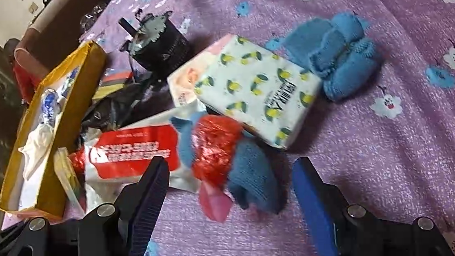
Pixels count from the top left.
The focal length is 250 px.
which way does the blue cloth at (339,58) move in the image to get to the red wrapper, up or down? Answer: Down.
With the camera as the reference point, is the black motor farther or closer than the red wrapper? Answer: Farther.
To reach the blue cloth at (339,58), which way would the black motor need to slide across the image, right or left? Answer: Right.
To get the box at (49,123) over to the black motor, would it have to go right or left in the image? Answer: Right.
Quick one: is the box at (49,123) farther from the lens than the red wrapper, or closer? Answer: Farther.
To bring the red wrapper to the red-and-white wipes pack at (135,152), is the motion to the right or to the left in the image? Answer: Left.
